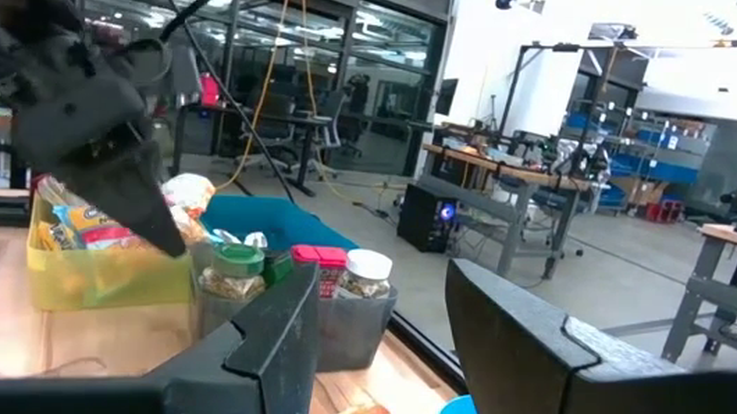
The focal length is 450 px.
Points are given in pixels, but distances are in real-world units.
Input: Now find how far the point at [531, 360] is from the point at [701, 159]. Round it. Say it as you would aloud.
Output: twenty-one feet
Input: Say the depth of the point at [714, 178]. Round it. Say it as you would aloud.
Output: seventeen feet
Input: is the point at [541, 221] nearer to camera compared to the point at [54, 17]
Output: no
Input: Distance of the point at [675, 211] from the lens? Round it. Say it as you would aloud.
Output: eighteen feet
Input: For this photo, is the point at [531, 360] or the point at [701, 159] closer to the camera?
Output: the point at [531, 360]
